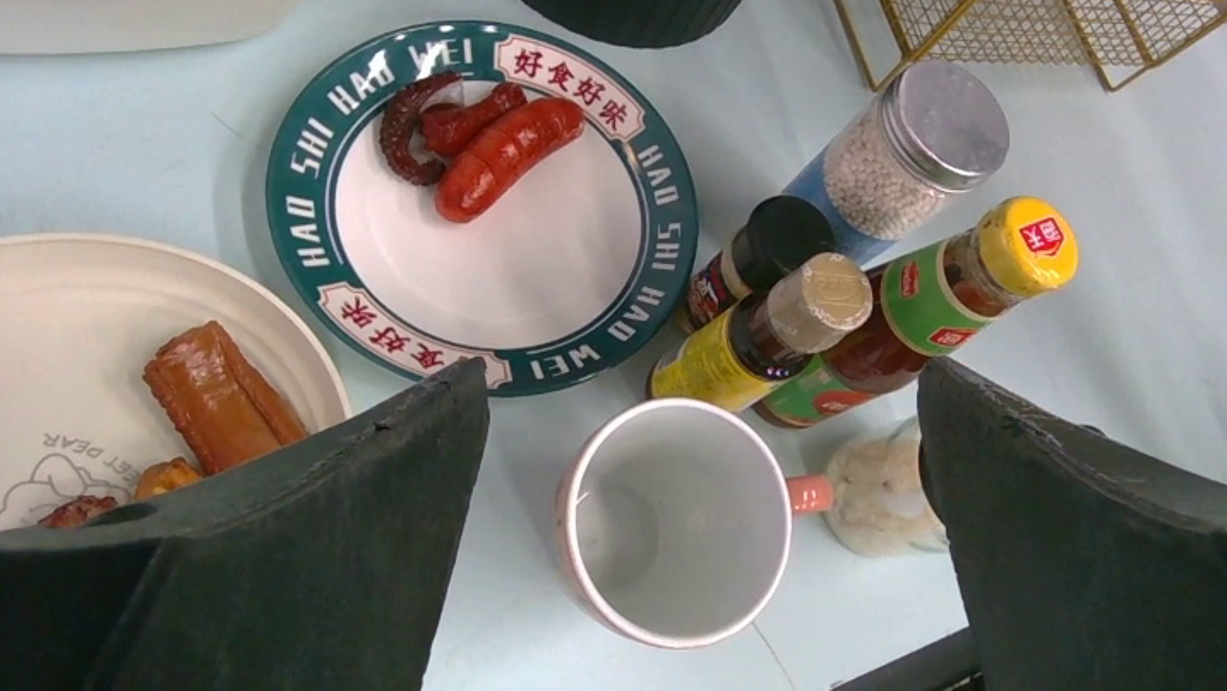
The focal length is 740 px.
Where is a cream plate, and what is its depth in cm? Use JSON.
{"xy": [83, 314], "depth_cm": 28.5}
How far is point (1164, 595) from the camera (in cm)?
6.9
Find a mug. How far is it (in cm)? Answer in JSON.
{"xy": [681, 527], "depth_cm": 31.5}
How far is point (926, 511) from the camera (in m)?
0.330
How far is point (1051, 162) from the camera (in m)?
0.554
